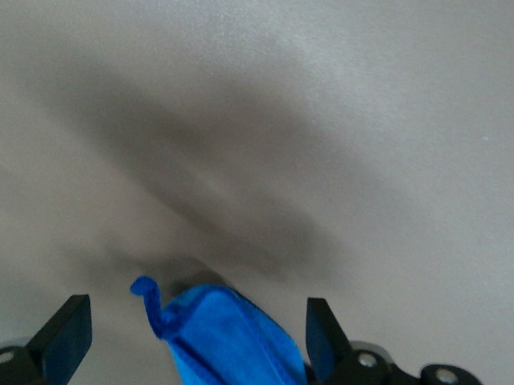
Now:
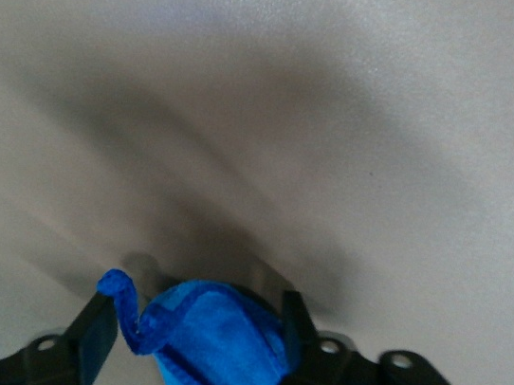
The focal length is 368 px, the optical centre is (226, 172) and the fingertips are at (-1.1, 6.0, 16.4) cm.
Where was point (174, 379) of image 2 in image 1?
[185, 366]
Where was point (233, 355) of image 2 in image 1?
[232, 345]
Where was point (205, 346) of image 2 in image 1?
[210, 338]
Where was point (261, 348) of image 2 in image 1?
[256, 342]
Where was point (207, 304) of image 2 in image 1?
[211, 304]
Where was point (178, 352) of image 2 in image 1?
[188, 343]
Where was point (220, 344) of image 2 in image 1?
[222, 336]
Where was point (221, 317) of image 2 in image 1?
[222, 314]
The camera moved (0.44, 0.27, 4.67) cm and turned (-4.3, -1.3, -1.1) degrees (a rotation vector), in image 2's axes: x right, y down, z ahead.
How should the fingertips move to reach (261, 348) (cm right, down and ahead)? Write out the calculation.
In image 1: (256, 342)
Lens distortion: small
With the camera's turn undone = (256, 342) rotated by (4.3, 1.3, 1.1) degrees = (260, 310)
Disparity in y = 310 - 348 = -38 px
Pixels from centre = 310 - 172 = 138 px
Depth = (focal length * move down - pixels from centre * move ahead) / disparity = (368 * 0.27 - 138 * 4.67) / (-38) = (99.36 - 644.46) / (-38) = -545.1 / (-38) = 14.3 cm
Right of the camera = (x - centre x) * depth / focal length = (261 - 226) * 14.3 / 368 = 1.4 cm
Down from the camera = (y - centre y) * depth / focal length = (348 - 172) * 14.3 / 368 = 6.8 cm
From the fingertips = (right, down, depth) - fingertips = (1.4, 6.8, 14.3) - (-1.1, 6.0, 16.4) = (2.5, 0.8, -2.1) cm
Would the fingertips close on that exact spot? maybe
